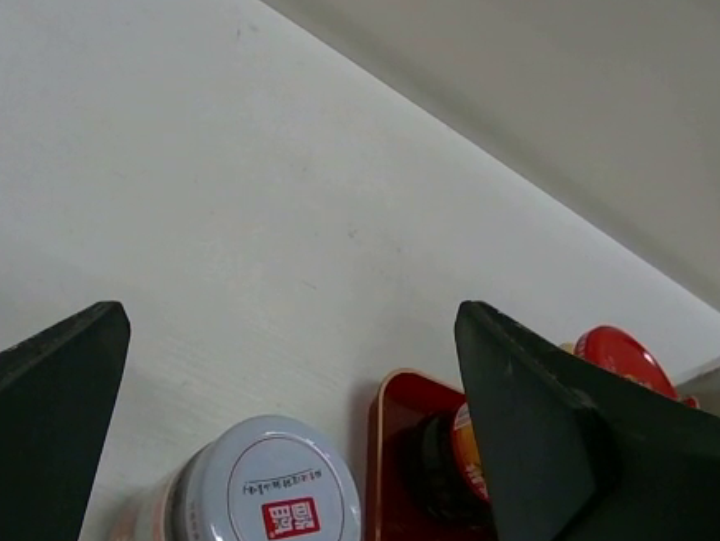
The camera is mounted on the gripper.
1. In this picture, how far from the camera is the red-and-white label near (290,517)?
(A) 55 millimetres (B) 405 millimetres (C) 107 millimetres (D) 208 millimetres
(D) 208 millimetres
2. is the grey-lidded jar near (246,536) left of the jaws
(A) Yes (B) No
(A) Yes
